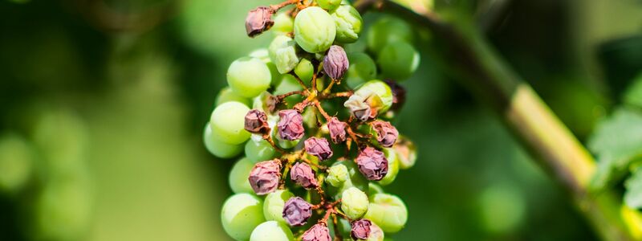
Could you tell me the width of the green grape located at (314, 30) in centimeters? about 1.3 cm
